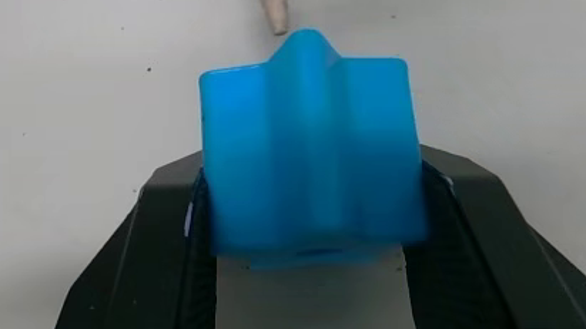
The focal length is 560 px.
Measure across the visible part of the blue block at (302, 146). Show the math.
Physical size ≈ 3.1 cm
Endpoints: (204, 156), (417, 136)
Size in the image = sqrt((417 - 204)^2 + (156 - 136)^2) = 214 px
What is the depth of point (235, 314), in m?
0.093
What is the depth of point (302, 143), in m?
0.074
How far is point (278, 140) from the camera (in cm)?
7.8
